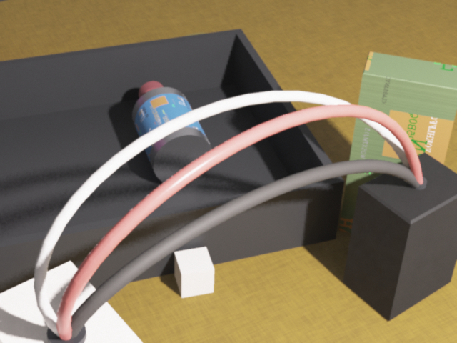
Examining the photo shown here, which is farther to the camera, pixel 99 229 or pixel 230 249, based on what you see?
pixel 230 249

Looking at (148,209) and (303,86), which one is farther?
(303,86)

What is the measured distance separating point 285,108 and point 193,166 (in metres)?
0.439

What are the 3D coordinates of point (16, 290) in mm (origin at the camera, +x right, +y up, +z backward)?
(-144, -81, -597)

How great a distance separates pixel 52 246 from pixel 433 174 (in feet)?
1.231

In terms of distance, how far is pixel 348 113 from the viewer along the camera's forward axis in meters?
0.591

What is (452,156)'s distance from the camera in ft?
3.258

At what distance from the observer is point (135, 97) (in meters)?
1.053

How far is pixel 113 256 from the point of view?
796 millimetres

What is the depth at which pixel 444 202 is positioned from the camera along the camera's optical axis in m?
0.742

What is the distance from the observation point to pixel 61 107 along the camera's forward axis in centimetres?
102.8

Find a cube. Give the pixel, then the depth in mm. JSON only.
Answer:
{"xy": [193, 271], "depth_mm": 795}

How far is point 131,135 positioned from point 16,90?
5.49 inches

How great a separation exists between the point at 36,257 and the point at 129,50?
0.329 meters

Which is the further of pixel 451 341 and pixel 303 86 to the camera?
pixel 303 86

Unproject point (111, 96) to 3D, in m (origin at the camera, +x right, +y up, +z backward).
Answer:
(-0.138, 0.089, -1.041)

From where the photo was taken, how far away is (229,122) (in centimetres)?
102.5

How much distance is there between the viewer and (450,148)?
3.296 feet
